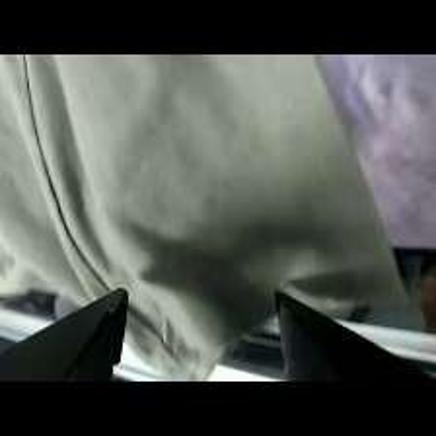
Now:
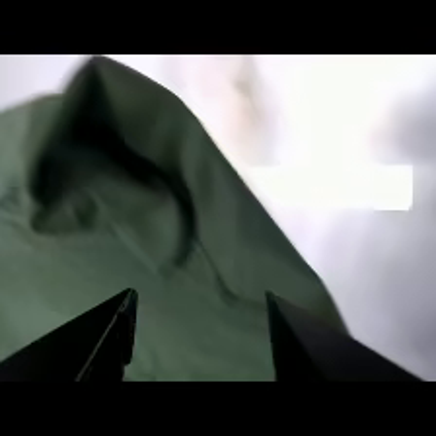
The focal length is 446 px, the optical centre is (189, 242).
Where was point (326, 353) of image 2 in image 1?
on the gripper
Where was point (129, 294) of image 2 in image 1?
on the gripper
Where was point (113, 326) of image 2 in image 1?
on the gripper
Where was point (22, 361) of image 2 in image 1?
on the gripper
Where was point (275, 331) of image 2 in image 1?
on the gripper
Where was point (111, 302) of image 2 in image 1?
on the gripper
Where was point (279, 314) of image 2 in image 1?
on the gripper
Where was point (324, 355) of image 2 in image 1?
on the gripper
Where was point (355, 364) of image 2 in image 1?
on the gripper
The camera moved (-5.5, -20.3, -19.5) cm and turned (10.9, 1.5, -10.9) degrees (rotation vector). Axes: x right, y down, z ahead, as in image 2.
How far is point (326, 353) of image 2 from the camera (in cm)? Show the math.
Same point in image 1: it moves with the camera, so can't triangulate
Depth by eye ≈ 11.0 cm
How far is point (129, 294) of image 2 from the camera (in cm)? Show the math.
Same point in image 1: it moves with the camera, so can't triangulate
Depth by eye ≈ 15.8 cm
